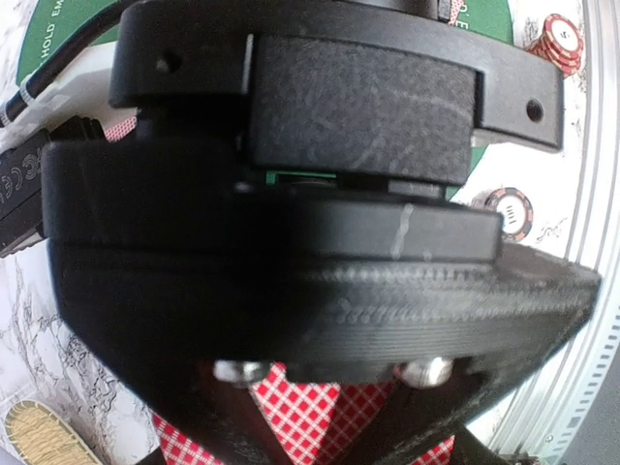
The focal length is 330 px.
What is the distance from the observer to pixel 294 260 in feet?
0.128

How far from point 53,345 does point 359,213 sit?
36.3cm

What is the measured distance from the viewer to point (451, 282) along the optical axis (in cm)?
4.2

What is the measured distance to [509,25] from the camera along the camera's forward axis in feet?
0.661

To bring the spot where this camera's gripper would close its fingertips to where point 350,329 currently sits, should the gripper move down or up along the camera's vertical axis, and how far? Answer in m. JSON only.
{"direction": "up", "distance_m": 0.041}

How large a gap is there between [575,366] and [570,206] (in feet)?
0.527

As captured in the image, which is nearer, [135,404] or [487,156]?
[487,156]

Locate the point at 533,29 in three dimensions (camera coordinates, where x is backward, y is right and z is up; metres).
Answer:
(-0.202, 0.190, 0.183)

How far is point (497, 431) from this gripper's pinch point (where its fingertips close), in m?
0.268

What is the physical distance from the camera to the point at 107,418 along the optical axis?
0.256 metres

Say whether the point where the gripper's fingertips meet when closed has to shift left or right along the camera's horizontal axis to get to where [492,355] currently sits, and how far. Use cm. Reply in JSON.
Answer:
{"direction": "right", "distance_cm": 2.7}

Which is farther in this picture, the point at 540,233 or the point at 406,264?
the point at 540,233

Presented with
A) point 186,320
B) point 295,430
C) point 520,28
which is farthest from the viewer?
point 520,28

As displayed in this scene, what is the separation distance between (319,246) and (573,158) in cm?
28.9

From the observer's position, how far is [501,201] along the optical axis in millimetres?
205

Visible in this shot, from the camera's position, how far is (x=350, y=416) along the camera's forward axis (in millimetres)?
66

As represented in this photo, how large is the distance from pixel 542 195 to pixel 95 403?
46.0 cm

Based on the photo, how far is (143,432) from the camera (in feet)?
0.841

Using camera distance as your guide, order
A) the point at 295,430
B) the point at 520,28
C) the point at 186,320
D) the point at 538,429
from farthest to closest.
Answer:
the point at 538,429 → the point at 520,28 → the point at 295,430 → the point at 186,320

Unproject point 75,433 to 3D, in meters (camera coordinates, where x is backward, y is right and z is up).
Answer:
(-0.226, -0.242, -0.195)

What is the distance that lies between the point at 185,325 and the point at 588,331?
35.0 centimetres

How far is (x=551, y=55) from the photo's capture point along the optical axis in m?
0.173

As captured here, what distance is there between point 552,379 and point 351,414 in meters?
0.296

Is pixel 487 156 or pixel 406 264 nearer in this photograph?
pixel 406 264

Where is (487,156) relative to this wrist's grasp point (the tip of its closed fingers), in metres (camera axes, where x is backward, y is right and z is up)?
(-0.124, 0.128, 0.115)

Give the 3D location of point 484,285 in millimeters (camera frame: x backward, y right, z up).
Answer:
(-42, 24, -7)

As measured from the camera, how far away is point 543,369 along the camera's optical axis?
23.8cm
